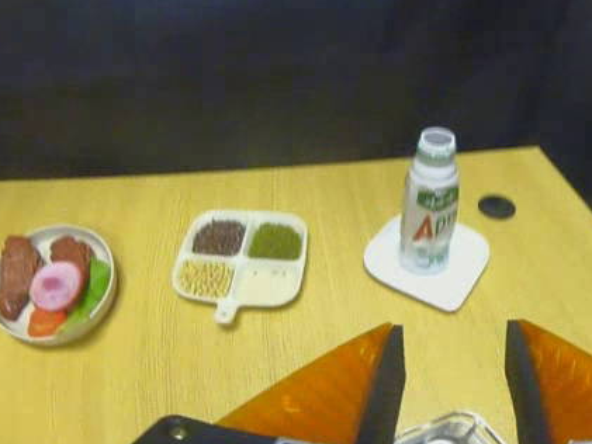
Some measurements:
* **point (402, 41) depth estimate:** 59 centimetres
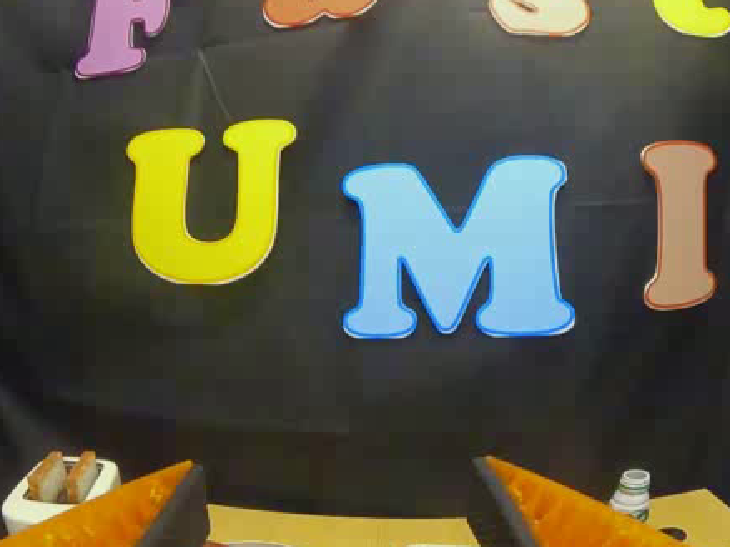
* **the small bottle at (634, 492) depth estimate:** 58 centimetres
